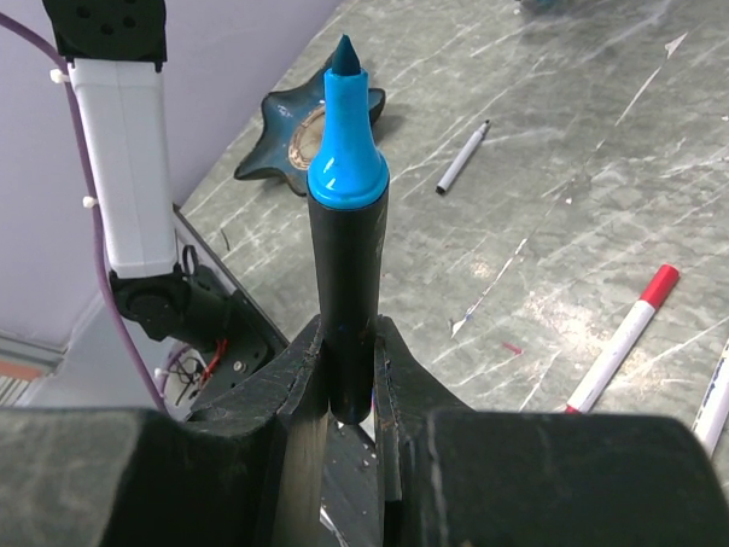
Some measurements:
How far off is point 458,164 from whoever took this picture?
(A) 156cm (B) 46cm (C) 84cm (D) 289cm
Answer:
B
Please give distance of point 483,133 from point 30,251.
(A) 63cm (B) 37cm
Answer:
A
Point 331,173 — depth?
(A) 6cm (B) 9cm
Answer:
B
